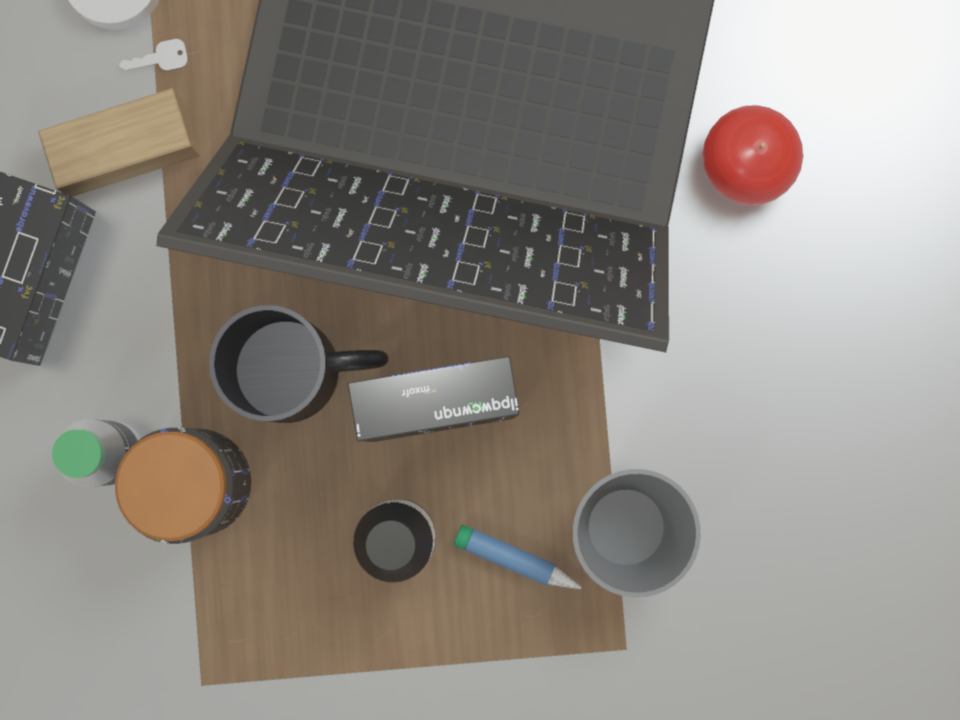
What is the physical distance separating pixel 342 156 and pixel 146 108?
133 mm

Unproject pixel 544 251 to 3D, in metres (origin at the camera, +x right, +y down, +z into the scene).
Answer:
(0.041, -0.068, 1.095)

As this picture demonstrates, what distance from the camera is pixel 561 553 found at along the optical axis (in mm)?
1177

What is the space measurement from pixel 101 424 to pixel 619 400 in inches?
13.53

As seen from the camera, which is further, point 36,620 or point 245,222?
point 36,620

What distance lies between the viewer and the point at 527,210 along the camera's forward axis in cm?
115.3

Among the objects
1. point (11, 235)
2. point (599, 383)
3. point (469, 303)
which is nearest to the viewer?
point (469, 303)

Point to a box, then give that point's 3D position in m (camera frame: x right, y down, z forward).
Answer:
(433, 400), at (-0.027, 0.023, 1.001)

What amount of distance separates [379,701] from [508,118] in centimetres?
40.2

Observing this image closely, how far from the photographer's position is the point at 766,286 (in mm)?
1186

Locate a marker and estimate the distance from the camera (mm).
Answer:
(511, 558), 1161 mm

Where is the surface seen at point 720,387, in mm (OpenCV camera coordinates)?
(163, 19, 1183)

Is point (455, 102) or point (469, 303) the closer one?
point (469, 303)

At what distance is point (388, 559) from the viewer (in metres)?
1.068

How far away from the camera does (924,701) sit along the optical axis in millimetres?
1173

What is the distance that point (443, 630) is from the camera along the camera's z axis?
1174 mm

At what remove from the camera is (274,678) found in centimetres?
117.2

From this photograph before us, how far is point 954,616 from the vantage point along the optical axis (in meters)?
1.176

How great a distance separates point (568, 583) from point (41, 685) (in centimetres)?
36.1
